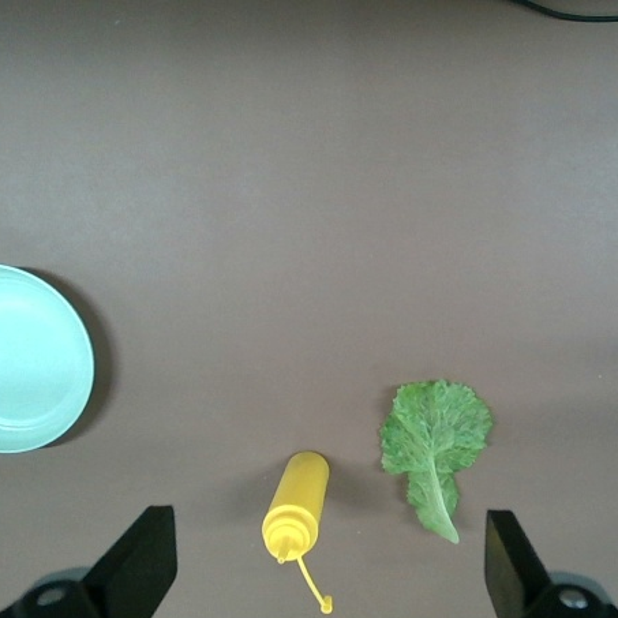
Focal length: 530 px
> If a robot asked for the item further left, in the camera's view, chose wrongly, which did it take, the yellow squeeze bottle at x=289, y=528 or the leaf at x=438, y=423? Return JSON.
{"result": "the leaf"}
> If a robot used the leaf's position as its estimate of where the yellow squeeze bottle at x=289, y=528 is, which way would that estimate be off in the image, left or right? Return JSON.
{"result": "right"}
